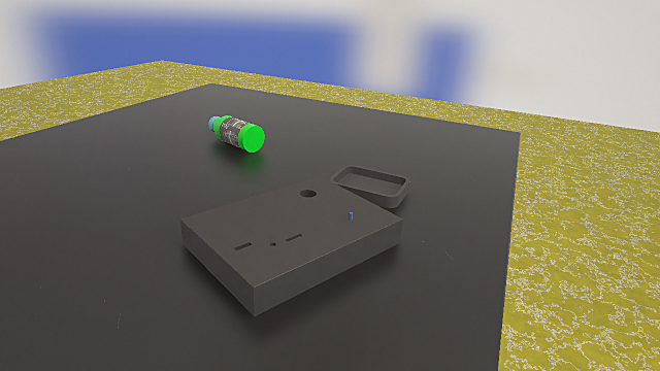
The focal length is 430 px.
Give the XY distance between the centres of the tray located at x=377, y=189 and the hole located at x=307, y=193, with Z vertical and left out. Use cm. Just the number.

12.5

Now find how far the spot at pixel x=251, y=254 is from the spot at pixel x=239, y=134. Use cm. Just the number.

36.7

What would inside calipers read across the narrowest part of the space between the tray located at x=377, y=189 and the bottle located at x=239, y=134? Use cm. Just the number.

17.8

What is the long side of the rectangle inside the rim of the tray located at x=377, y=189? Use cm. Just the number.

9.8

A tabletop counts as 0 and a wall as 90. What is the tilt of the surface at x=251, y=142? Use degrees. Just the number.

90

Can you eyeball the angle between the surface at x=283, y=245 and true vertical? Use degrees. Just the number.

88

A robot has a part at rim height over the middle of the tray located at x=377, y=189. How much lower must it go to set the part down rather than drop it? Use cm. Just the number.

1.3

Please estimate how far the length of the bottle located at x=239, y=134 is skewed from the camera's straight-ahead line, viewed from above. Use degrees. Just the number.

50

